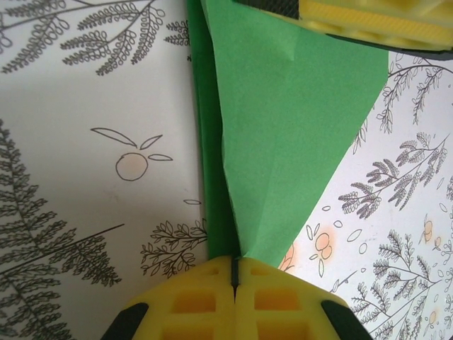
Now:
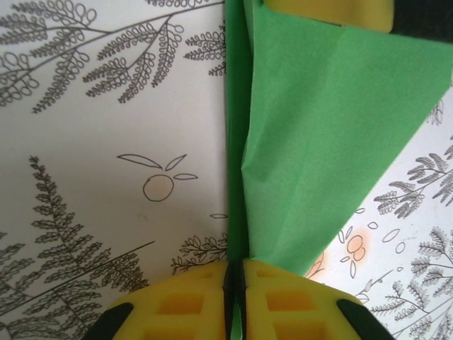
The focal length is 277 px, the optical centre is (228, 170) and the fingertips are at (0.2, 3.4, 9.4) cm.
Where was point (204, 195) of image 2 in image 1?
[178, 179]
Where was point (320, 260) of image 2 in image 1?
[290, 256]
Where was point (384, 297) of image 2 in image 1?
[350, 299]
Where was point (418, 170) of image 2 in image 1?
[375, 173]
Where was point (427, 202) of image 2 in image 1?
[383, 205]
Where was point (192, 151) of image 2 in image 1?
[167, 132]
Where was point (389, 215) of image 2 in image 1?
[352, 215]
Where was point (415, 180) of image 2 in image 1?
[372, 183]
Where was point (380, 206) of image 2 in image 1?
[344, 205]
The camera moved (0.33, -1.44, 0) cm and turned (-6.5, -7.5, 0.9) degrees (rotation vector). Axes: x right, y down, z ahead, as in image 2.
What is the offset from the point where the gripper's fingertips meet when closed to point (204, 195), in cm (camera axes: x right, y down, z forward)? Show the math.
Match in image 1: (178, 179)
Lens distortion: small
Without the rotation = (178, 179) rotated by (6.5, 7.5, -0.9) degrees = (215, 148)
Shift in y = 148 - 195 = -47 px
Pixels from centre = 148 - 170 = -22 px
Depth = (focal length × move down - pixels from centre × move ahead) / shift = (277 × (-1.44) - (-22) × 0) / (-47) = (-398.88 - 0) / (-47) = -398.88 / (-47) = 8.5 cm
Right of the camera = (x - centre x) × depth / focal length = (204 - 228) × 8.5 / 277 = -0.7 cm
Down from the camera = (y - centre y) × depth / focal length = (195 - 170) × 8.5 / 277 = 0.8 cm
Offset = (right, down, depth) - fingertips = (-0.7, 0.8, 8.5) - (0.2, 3.4, 9.4) = (-0.9, -2.6, -0.9) cm
Is that point where the fingertips would close? no
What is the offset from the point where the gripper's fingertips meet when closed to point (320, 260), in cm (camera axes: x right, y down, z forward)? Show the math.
Match in image 1: (290, 256)
Lens distortion: small
Without the rotation = (290, 256) rotated by (6.5, 7.5, -0.9) degrees = (328, 224)
Shift in y = 224 - 260 = -36 px
Pixels from centre = 224 - 170 = 54 px
Depth = (focal length × move down - pixels from centre × move ahead) / shift = (277 × (-1.44) - 54 × 0) / (-36) = (-398.88 - 0) / (-36) = -398.88 / (-36) = 11.1 cm
Right of the camera = (x - centre x) × depth / focal length = (320 - 228) × 11.1 / 277 = 3.7 cm
Down from the camera = (y - centre y) × depth / focal length = (260 - 170) × 11.1 / 277 = 3.6 cm
Offset = (right, down, depth) - fingertips = (3.7, 3.6, 11.1) - (0.2, 3.4, 9.4) = (3.5, 0.2, 1.7) cm
Is that point where the fingertips would close? maybe
